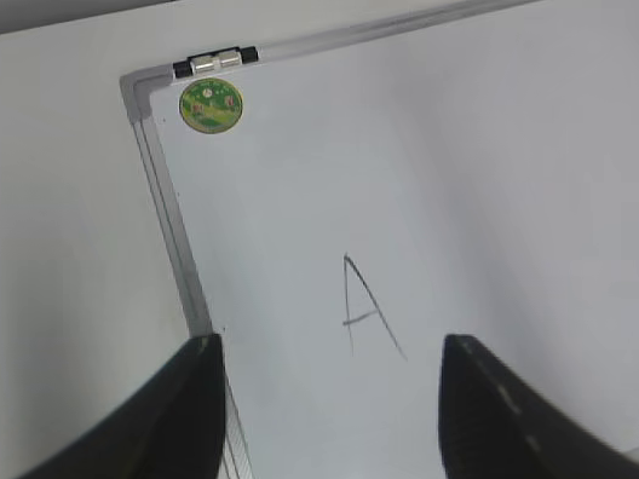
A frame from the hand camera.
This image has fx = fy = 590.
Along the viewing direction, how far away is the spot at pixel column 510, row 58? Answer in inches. 22.6
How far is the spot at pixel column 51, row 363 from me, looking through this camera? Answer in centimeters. 46.0
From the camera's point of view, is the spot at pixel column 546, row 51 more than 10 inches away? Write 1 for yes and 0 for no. 1
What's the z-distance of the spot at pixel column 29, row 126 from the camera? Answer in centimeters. 50.6
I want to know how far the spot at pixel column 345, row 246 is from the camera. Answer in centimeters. 50.6
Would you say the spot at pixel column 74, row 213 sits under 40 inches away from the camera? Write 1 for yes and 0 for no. 1
